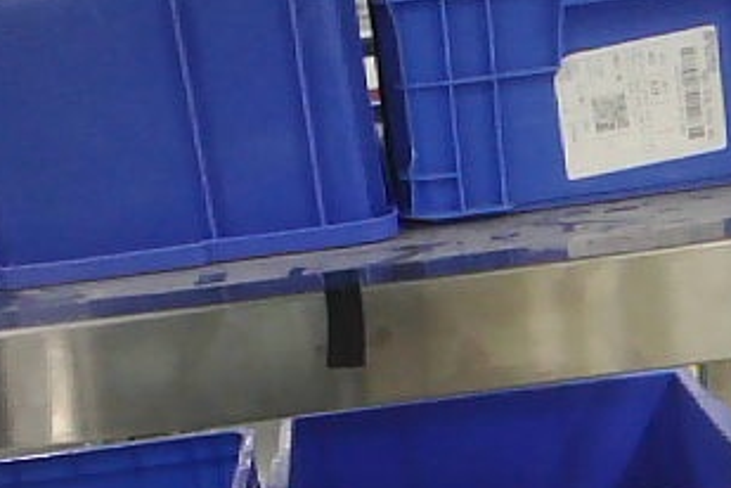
<question>width of the white label?</question>
<answer>The span of the white label from edge to edge is 0.098 metres.</answer>
<question>Can you estimate how far the white label is from the blue crate?</question>
<answer>Going straight from the blue crate to the white label covers 0.100 metres.</answer>
